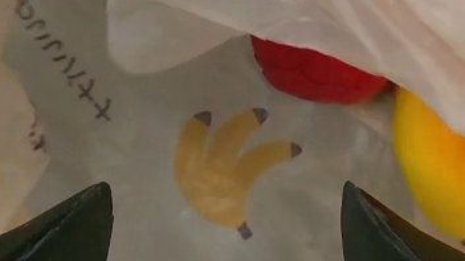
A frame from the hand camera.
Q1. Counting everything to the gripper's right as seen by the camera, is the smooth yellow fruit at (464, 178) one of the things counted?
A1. Yes.

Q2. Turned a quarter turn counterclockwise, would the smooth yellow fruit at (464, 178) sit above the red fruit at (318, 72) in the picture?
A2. Yes.

